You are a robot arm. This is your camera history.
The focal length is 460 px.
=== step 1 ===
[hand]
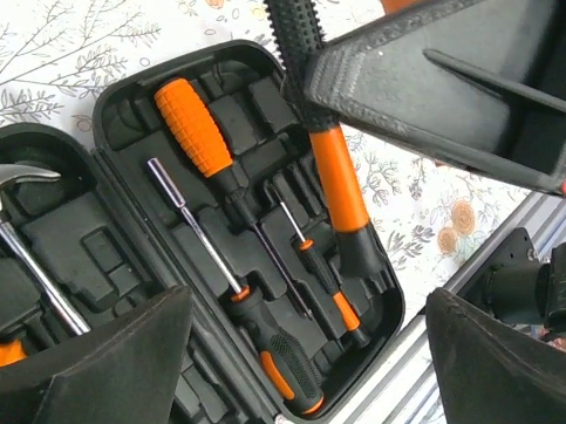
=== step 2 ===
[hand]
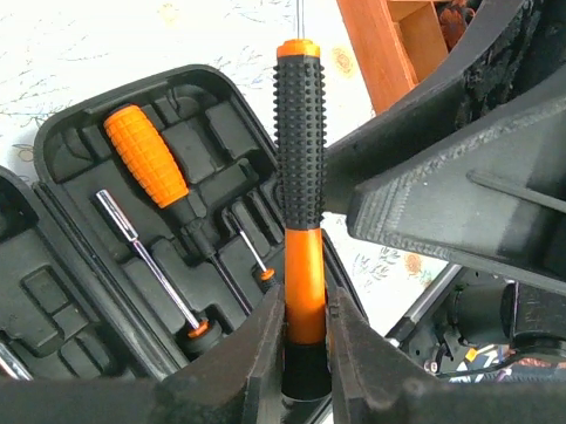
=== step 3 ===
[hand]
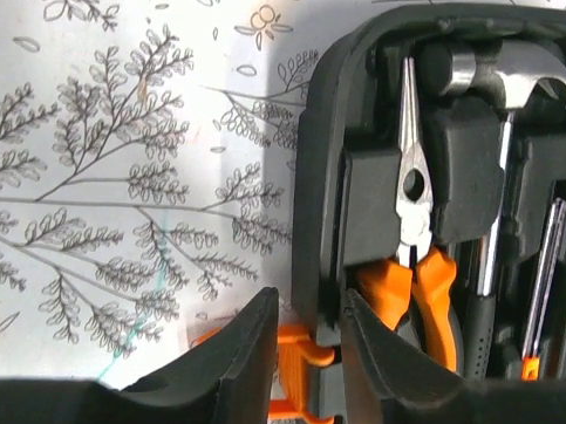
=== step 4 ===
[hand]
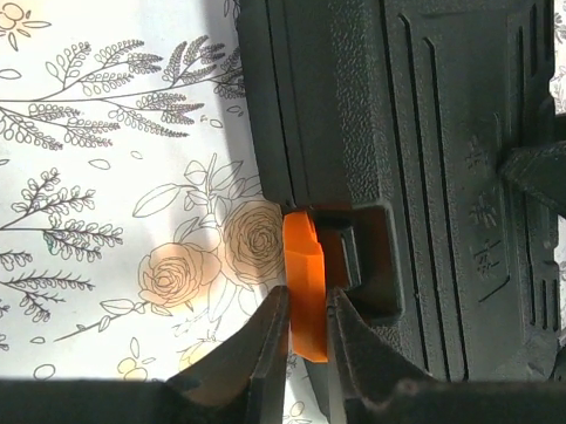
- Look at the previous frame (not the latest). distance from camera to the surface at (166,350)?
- Around 164 mm.
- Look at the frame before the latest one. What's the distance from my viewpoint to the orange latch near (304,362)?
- The orange latch near (304,362) sits about 159 mm away.
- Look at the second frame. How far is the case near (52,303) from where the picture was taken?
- Around 242 mm.
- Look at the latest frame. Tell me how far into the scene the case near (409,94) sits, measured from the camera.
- I'd say 156 mm.
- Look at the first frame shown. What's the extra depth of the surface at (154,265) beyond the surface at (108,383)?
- Looks like 180 mm.
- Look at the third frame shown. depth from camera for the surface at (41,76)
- The surface at (41,76) sits about 129 mm away.
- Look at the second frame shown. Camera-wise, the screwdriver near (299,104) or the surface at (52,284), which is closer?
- Looks like the screwdriver near (299,104).
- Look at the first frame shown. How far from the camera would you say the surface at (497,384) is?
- It's roughly 82 mm from the lens.
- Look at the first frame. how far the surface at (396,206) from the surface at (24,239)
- It's about 302 mm.
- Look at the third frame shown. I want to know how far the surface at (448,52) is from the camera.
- 155 mm, roughly.
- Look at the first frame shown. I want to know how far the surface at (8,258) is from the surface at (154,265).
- Roughly 71 mm in a straight line.
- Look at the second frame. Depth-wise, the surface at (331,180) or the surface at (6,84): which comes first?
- The surface at (331,180) is in front.
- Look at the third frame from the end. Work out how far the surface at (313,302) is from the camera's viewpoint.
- Close to 120 mm.
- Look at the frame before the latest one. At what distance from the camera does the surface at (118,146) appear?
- Maybe 141 mm.
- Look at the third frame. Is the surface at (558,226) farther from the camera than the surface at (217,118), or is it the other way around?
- The surface at (558,226) sits farther back.
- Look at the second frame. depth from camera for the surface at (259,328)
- It's roughly 104 mm from the lens.
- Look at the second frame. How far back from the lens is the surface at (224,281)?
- 301 mm from the camera.
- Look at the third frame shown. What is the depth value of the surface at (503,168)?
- Looks like 177 mm.
